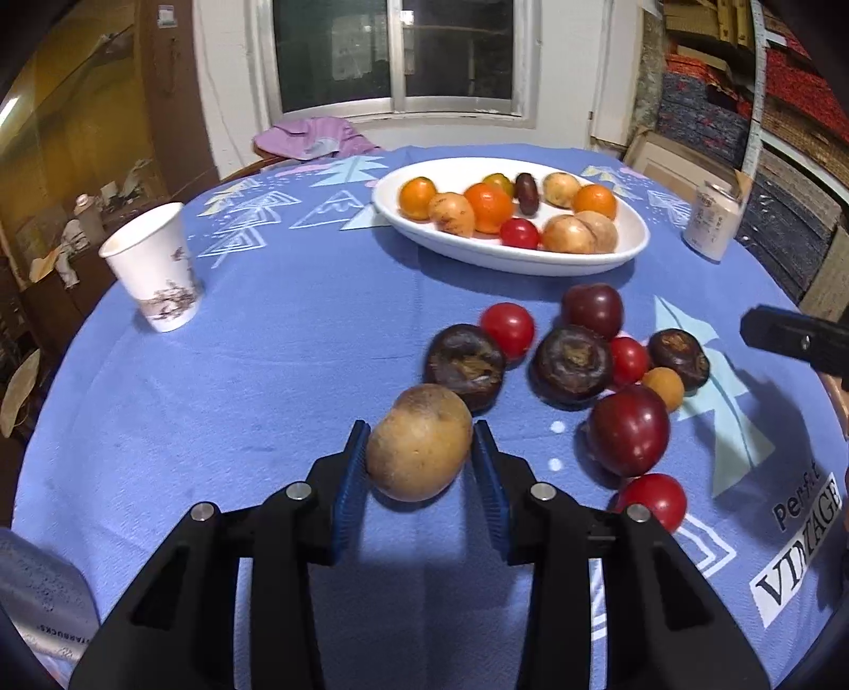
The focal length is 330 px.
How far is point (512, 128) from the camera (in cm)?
113.0
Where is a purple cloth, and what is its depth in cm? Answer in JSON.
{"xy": [313, 137], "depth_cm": 84.9}
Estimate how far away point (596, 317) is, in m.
0.157
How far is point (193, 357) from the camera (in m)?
0.181
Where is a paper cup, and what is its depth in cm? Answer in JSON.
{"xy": [148, 255], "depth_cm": 15.6}
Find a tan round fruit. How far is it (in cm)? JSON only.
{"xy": [417, 451], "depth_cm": 9.8}
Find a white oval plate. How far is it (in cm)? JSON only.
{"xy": [449, 173], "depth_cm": 33.9}
